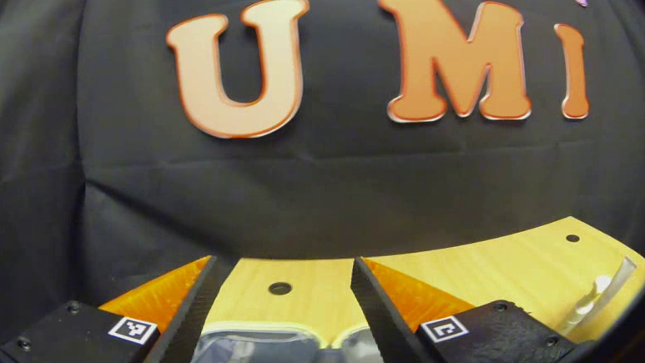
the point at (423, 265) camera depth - 25.9 inches.
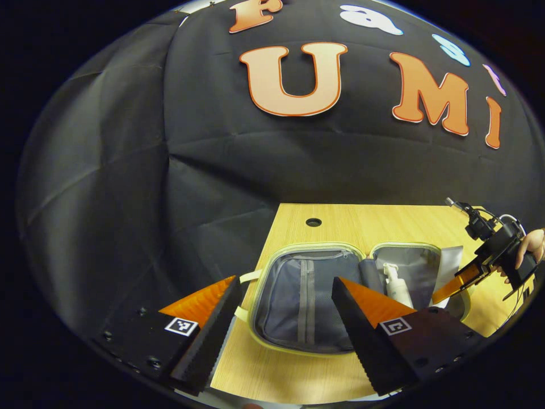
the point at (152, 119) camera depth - 20.3 inches.
